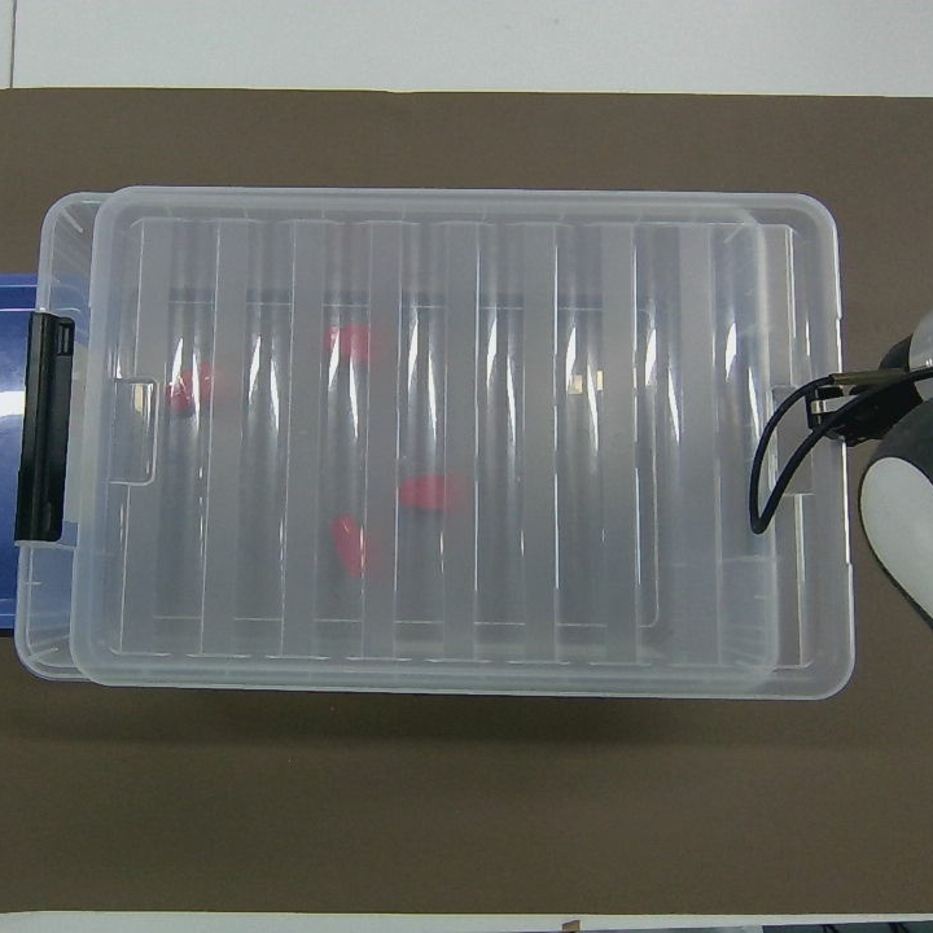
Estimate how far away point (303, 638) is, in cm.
66.6
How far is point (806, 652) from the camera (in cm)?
65.4
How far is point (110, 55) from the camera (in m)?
0.906
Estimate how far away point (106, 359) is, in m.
0.702
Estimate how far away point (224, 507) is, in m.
0.680
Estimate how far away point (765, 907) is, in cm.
81.1
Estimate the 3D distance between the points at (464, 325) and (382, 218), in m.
0.108
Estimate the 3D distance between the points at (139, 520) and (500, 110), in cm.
54.6
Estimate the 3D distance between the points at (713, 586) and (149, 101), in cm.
70.1
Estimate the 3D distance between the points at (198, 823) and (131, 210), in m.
0.545
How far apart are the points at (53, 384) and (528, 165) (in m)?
0.507
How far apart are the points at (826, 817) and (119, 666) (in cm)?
64.8
